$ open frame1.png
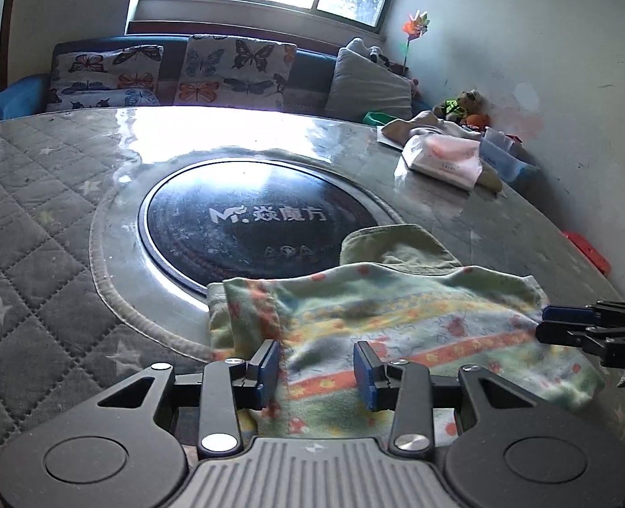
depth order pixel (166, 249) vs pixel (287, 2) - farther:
Pixel (287, 2)
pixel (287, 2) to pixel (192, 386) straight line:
114.1 inches
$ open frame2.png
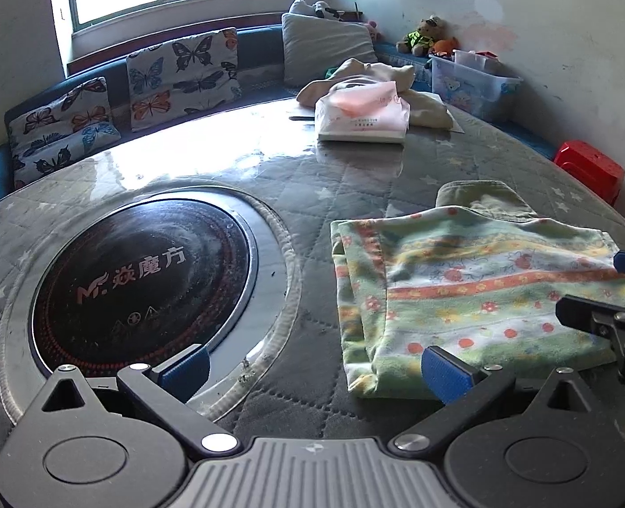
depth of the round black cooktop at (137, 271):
10.4 inches
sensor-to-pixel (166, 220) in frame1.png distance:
10.2 inches
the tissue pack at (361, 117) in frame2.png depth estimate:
15.7 inches
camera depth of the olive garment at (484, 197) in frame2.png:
12.0 inches
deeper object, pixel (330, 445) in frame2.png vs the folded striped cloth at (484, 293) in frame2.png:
The folded striped cloth at (484, 293) in frame2.png
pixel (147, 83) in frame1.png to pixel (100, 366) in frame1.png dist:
66.6 inches
